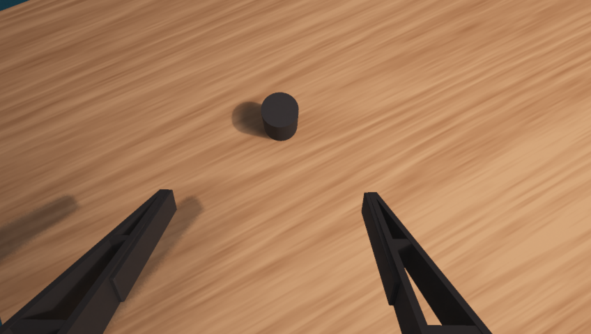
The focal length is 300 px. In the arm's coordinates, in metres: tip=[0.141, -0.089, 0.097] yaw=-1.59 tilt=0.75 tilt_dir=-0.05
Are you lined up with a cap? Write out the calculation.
Cap: pixel (280, 116)
Going straight down, the gripper lands at: (277, 218)
Error right in the picture ≈ 0.001 m
Error up in the picture ≈ 0.068 m
Picture right, in the arm's axes = (cos(yaw), sin(yaw)) = (cos(-1.59), sin(-1.59)) = (-0.019, -1.000)
Picture up, in the arm's axes = (-sin(yaw), cos(yaw)) = (1.000, -0.019)
Move = error right * picture right + error up * picture up = 0.001 * (-0.019, -1.000) + 0.068 * (1.000, -0.019) = (0.068, -0.002) m
New position = tip + move = (0.141, -0.089) + (0.068, -0.002) = (0.209, -0.091) m
Length of the move = sqrt(0.068^2 + (-0.002)^2) = 0.068 m
Lined up (within 0.02 m)? 0.068 >= 0.02, so no
